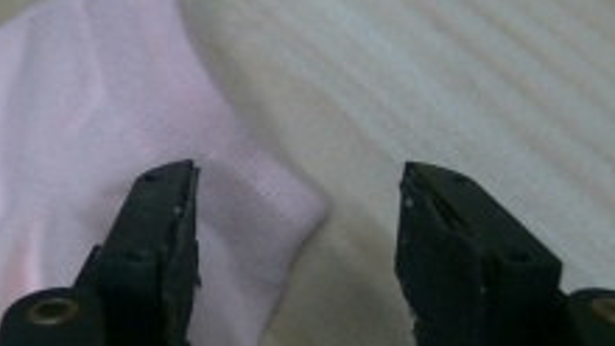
Q1. The spot at pixel (507, 185) is how far from the camera?
(1) 10 inches
(2) 22 inches
(3) 2 inches
(4) 5 inches
A1. 4

Q2. If I'm looking through this camera, how far away is the spot at pixel (308, 110)?
(1) 10 inches
(2) 5 inches
A2. 2

Q3. How far away does the spot at pixel (54, 193) sit from the point where this was shot?
(1) 4 inches
(2) 3 inches
A3. 1

Q4. Give me the depth of the spot at pixel (239, 40).
(1) 3 inches
(2) 5 inches
(3) 2 inches
(4) 1 inch
A4. 2

Q5. What is the depth value of the spot at pixel (532, 333)?
(1) 3 inches
(2) 2 inches
A5. 1

Q6. Give the depth of the spot at pixel (15, 154) relative to the camera.
(1) 3 inches
(2) 2 inches
(3) 4 inches
A6. 3

Q7. The spot at pixel (104, 15) is how far from the camera?
(1) 5 inches
(2) 3 inches
(3) 10 inches
(4) 7 inches
A7. 1

Q8. How far is the spot at pixel (15, 154) located from the spot at pixel (532, 333)?
(1) 8 inches
(2) 4 inches
(3) 2 inches
A8. 2

